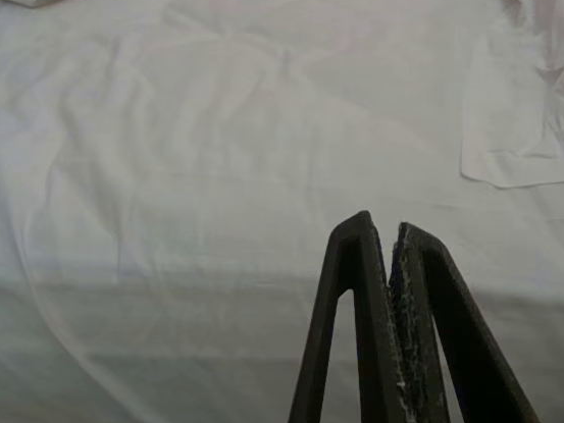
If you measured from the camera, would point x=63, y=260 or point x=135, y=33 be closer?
point x=63, y=260
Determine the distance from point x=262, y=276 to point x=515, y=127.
about 203 millimeters
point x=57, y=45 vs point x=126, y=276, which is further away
point x=57, y=45
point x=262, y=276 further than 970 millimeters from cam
no
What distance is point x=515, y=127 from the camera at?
about 448 millimeters
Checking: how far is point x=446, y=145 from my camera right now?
about 446 millimeters
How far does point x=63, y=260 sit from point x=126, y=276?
about 42 millimeters
